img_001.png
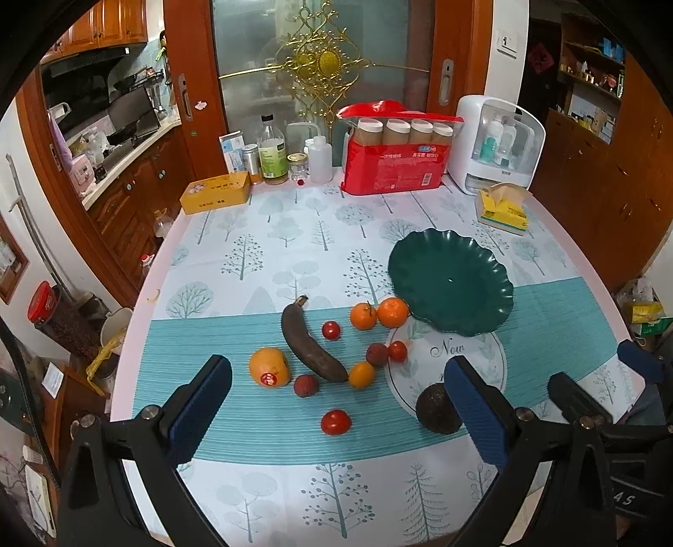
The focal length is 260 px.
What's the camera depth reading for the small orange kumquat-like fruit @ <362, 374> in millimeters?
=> 313 mm
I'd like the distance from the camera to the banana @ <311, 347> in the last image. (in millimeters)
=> 333 mm
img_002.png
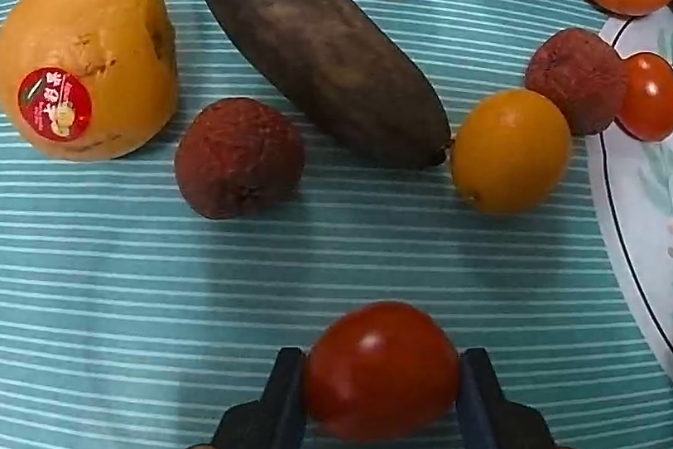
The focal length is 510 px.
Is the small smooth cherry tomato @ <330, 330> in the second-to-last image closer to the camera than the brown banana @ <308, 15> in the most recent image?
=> no
